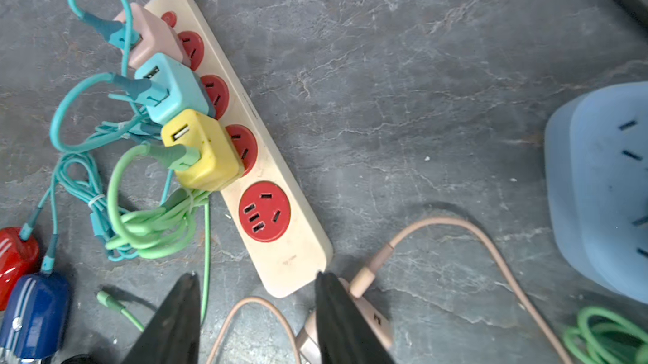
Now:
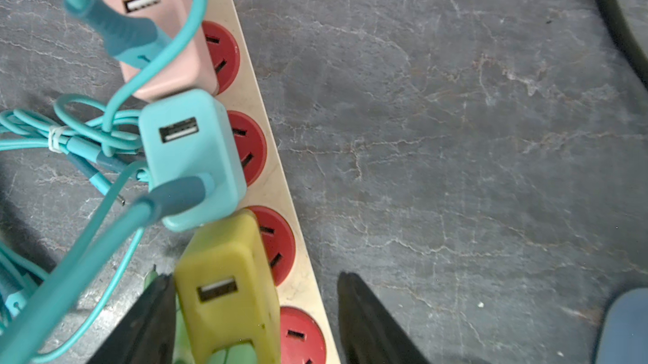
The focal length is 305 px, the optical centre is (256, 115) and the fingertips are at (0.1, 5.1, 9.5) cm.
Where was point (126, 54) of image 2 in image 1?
[112, 39]
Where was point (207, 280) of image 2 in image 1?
[175, 130]
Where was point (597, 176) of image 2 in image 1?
[504, 25]
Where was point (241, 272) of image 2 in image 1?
[189, 120]
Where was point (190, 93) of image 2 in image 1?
[154, 55]
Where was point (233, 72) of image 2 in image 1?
[201, 53]
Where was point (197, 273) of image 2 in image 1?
[166, 130]
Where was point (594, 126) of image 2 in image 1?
out of view
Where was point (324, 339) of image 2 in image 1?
[286, 196]
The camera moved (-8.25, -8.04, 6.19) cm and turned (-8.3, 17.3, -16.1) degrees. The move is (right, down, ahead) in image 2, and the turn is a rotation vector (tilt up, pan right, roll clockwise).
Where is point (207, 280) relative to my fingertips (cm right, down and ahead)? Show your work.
In image 1: (175, 130)
Lens distortion: small
Corrected for the turn = (175, 130) rotated by (8.3, -17.3, 16.1) degrees = (69, 44)
Parallax in y = 44 - 280 = -236 px
Pixels from centre = 44 - 115 = -71 px
Depth = (focal length * move down - pixels from centre * move ahead) / parallax = (305 * (-8.04) - (-71) * 6.19) / (-236) = (-2452.2 - (-439.49)) / (-236) = -2012.71 / (-236) = 8.5 cm
Right of the camera ~ -1.4 cm
Down from the camera ~ 4.3 cm
Offset = (right, down, depth) - fingertips = (-1.4, 4.3, 8.5) - (0.1, 5.1, 9.5) = (-1.5, -0.8, -1.0) cm
Between the fingers? maybe
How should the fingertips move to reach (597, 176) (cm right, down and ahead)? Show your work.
In image 1: (504, 25)
Lens distortion: small
Corrected for the turn = (504, 25) rotated by (8.3, -17.3, 16.1) degrees = (402, 48)
Parallax in x = 402 - 597 = -195 px
Pixels from centre = 402 - 256 = 146 px
Depth = (focal length * move right - pixels from centre * move ahead) / parallax = (305 * (-8.25) - 146 * 6.19) / (-195) = (-2516.25 - 903.74) / (-195) = -3419.99 / (-195) = 17.5 cm
Right of the camera ~ 19.6 cm
Down from the camera ~ 3.3 cm
Offset = (right, down, depth) - fingertips = (19.6, 3.3, 17.5) - (0.1, 5.1, 9.5) = (19.5, -1.8, 8.0) cm
Between the fingers? no
